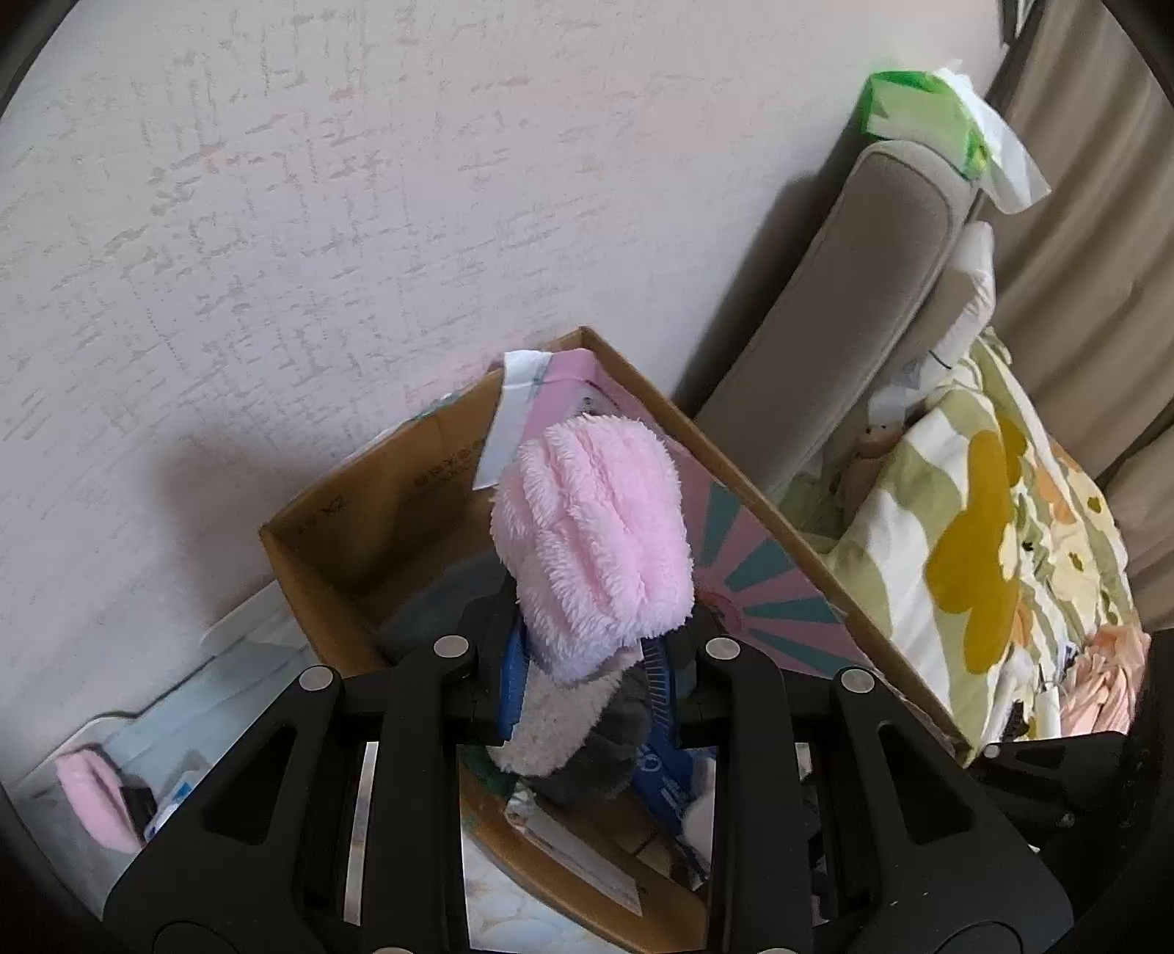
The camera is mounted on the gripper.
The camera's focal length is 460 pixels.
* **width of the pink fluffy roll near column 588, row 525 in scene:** 4.0 centimetres.
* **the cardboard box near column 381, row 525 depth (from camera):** 21.9 centimetres.
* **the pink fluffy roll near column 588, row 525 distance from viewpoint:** 9.2 centimetres.
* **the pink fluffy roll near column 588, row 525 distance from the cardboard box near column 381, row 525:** 16.7 centimetres.
